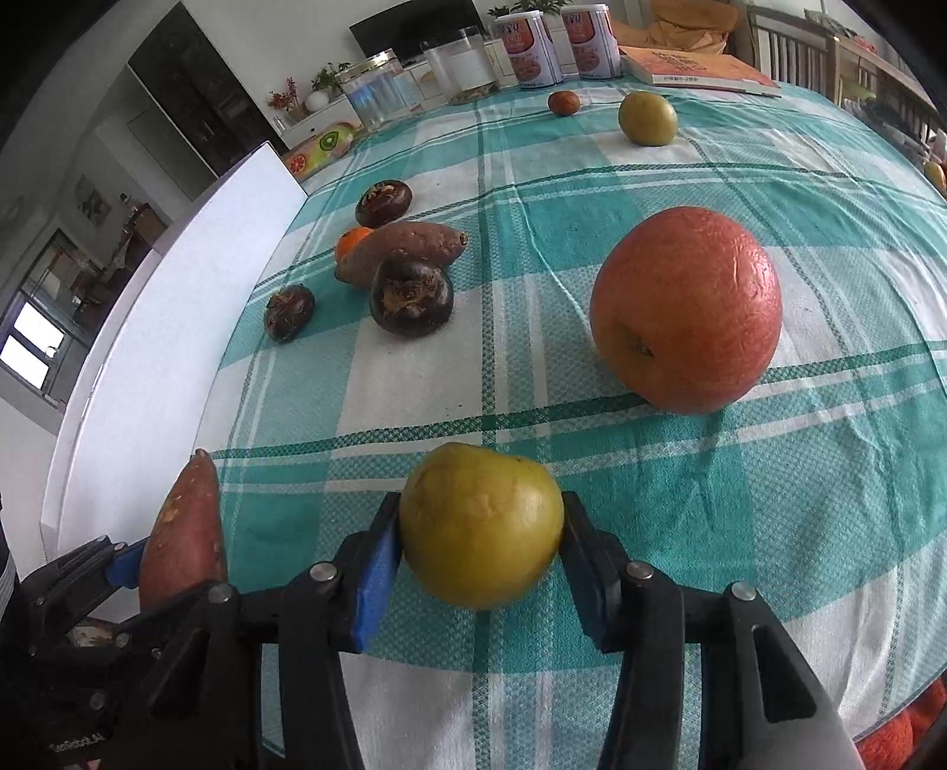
Judging from the image, how far is the dark fruit near (412, 295) from the green fruit near (481, 517)? Answer: About 0.118 m.
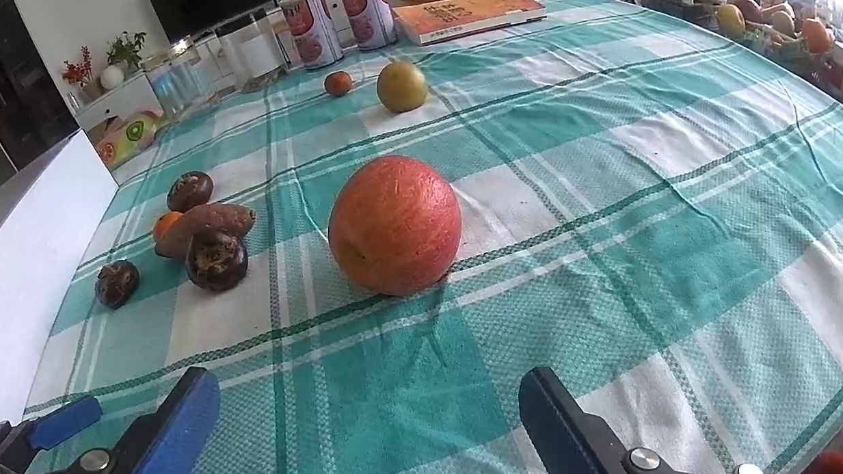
Judging from the image, how far is the dark purple-brown round fruit near (119, 278) from the sweet potato near (221, 217)? Answer: About 0.104 m.
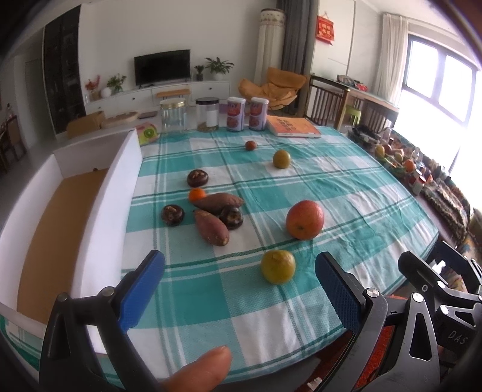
Judging from the image, how far is the sweet potato near (211, 229) from the green-yellow fruit near (278, 266)? Answer: About 0.115 m.
